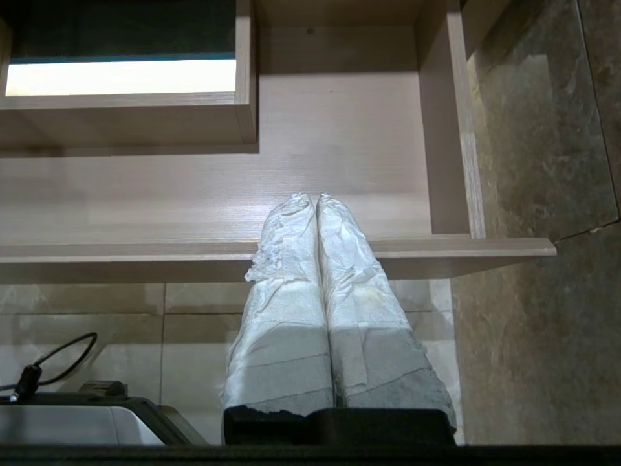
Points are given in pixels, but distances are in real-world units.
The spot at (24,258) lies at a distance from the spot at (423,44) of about 59.4 cm.
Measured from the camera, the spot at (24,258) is 37.4 cm away.
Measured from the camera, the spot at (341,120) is 64.6 cm away.
